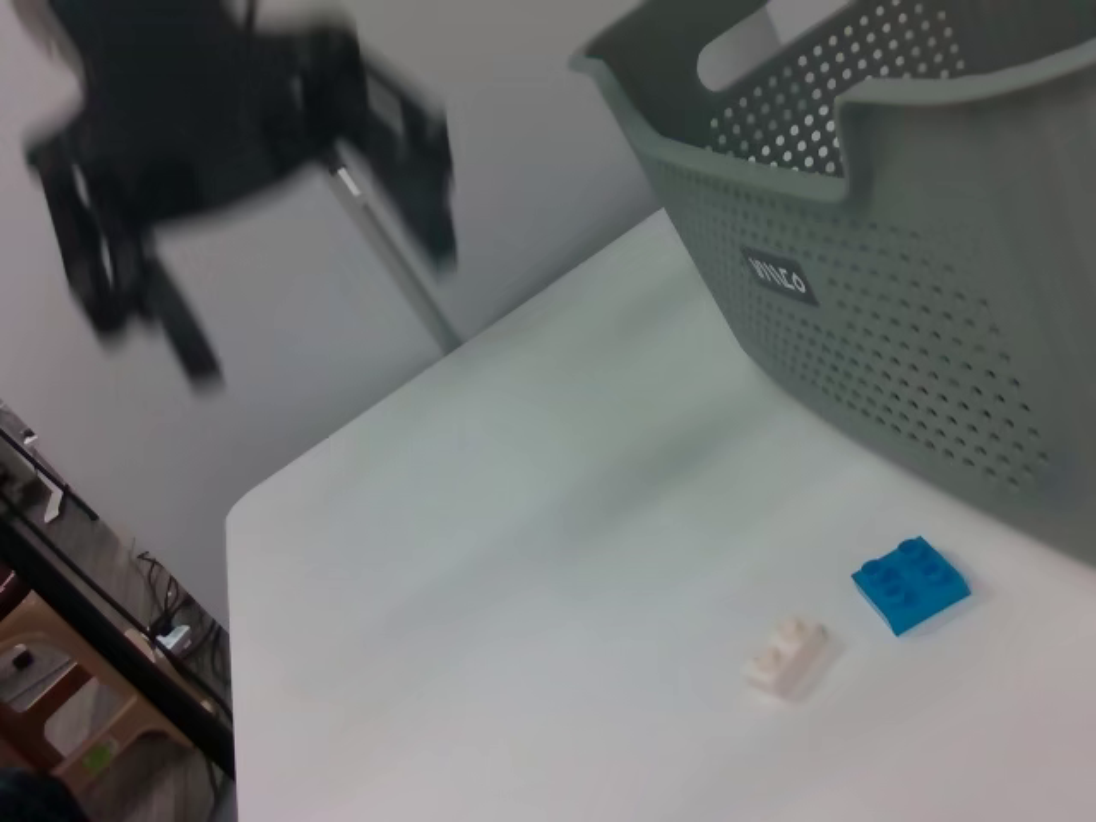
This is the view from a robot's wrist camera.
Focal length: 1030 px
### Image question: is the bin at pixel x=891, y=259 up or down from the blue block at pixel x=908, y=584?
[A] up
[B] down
[A] up

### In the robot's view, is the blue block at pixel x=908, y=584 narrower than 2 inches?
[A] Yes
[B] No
[A] Yes

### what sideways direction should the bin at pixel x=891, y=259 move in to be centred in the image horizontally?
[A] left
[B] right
[A] left

